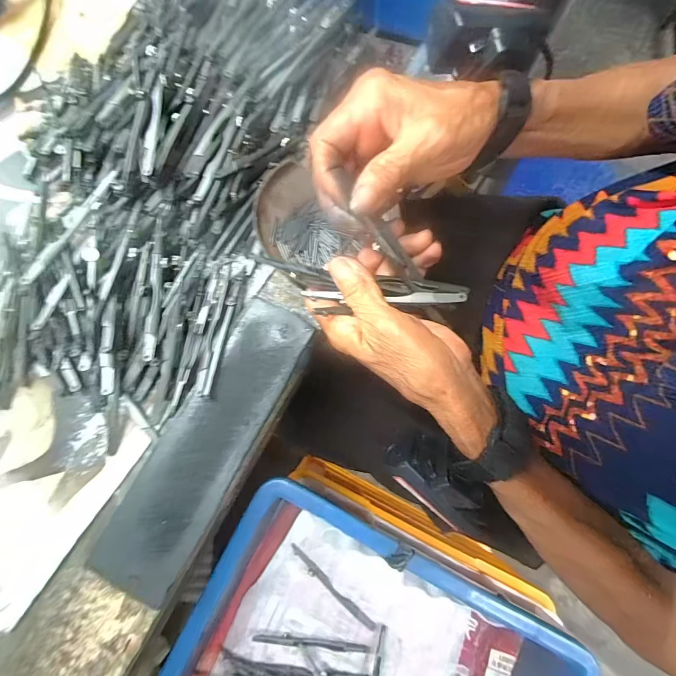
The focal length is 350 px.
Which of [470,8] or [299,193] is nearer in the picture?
[470,8]

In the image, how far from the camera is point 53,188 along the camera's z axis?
1.017 feet

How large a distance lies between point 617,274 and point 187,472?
0.999 feet

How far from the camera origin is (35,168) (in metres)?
0.32

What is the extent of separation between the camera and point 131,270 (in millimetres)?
278

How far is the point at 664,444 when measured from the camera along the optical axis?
0.626ft

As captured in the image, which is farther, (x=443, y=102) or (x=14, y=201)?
(x=14, y=201)

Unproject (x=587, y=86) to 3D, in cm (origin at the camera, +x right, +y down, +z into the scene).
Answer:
(16.7, -16.9, 23.8)

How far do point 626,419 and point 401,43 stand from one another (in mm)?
383

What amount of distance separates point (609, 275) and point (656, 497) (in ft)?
0.42

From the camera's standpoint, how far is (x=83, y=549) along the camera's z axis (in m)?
0.24

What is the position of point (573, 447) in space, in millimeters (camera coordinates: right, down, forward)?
(158, 73, 238)

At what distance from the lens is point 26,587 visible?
23.7 cm

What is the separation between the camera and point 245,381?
26.3cm

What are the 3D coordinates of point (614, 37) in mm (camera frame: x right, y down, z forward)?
(911, -991, 1169)

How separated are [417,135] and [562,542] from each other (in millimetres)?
248

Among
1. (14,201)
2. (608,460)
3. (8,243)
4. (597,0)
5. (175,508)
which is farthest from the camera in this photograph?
(597,0)

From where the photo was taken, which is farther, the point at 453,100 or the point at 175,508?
the point at 175,508

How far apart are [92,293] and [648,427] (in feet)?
1.20

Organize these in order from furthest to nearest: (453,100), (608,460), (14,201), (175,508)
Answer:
(14,201)
(175,508)
(608,460)
(453,100)

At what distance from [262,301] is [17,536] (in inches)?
9.27

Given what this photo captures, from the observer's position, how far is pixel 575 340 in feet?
0.86

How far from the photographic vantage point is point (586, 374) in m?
0.25
